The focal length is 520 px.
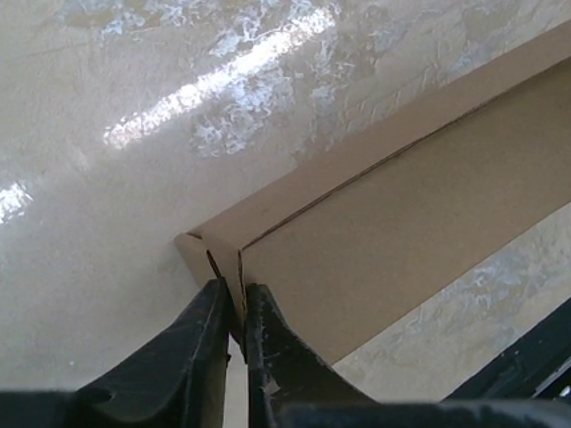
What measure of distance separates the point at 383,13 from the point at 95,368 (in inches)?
9.01

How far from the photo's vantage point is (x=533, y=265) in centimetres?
29.8

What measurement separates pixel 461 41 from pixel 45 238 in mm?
236

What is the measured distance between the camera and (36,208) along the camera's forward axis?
23.2 cm

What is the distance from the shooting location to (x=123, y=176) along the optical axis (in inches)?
9.48

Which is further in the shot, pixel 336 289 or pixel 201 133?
pixel 201 133

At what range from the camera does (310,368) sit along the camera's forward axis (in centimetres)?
8.6

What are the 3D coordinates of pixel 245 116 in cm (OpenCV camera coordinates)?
(-2.0, -4.8, 25.5)

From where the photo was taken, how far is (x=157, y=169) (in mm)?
245

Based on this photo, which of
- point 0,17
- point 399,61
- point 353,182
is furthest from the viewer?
point 399,61

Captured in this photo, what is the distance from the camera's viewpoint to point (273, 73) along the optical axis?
0.258 metres

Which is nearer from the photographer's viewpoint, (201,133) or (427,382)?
(201,133)

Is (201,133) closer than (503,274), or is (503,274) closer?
(201,133)

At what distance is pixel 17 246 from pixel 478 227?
0.195 m

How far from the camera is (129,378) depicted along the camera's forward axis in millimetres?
79

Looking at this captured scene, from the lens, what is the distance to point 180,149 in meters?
0.247

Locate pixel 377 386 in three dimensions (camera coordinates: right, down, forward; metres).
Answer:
(0.048, 0.091, 0.275)

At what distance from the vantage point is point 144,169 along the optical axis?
0.798 feet

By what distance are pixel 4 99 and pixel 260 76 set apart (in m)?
0.119

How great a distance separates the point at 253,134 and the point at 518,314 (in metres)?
0.180

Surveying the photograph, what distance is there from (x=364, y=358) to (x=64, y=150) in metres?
0.181

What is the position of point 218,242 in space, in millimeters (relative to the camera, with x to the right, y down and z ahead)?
(-20, 8, 151)

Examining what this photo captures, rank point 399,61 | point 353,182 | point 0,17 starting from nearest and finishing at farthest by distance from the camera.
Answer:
point 353,182, point 0,17, point 399,61
